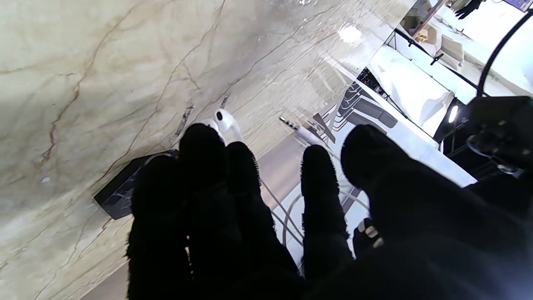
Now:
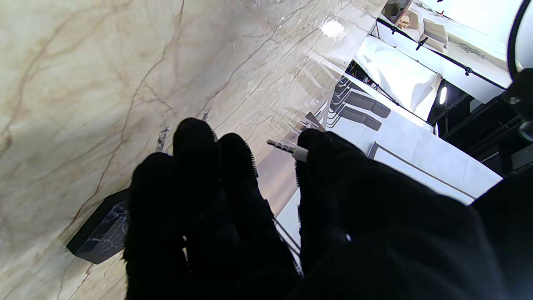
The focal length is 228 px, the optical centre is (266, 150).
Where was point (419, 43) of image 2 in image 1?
[434, 58]
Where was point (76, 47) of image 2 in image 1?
[140, 26]
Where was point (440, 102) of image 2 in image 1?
[449, 121]
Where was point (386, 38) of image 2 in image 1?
[402, 50]
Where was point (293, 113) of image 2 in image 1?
[301, 112]
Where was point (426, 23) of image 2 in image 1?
[444, 39]
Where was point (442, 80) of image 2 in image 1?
[454, 98]
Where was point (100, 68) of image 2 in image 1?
[153, 45]
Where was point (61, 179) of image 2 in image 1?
[104, 135]
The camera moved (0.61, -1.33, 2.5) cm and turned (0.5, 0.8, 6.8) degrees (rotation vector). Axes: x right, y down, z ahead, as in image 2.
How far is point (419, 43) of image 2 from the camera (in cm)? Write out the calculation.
Same point in image 1: (434, 58)
Lens distortion: small
With the camera's turn undone = (434, 58) rotated by (-0.5, -0.8, -6.8) degrees = (417, 42)
Disparity in x = 417 - 419 = -2 px, too small to triangulate
Depth ~ 162.8 cm
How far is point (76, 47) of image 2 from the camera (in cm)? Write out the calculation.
Same point in image 1: (140, 26)
Lens distortion: small
With the camera's turn undone = (140, 26) rotated by (-0.5, -0.8, -6.8) degrees = (123, 44)
Disparity in x = 123 - 76 = 47 px
Pixels from centre = 123 - 266 = -143 px
Depth = (focal length * move right - pixels from centre * move ahead) / disparity = (228 * 0.61 - (-143) * 2.5) / 47 = (139.08 - (-357.5)) / 47 = 496.58 / 47 = 10.6 cm
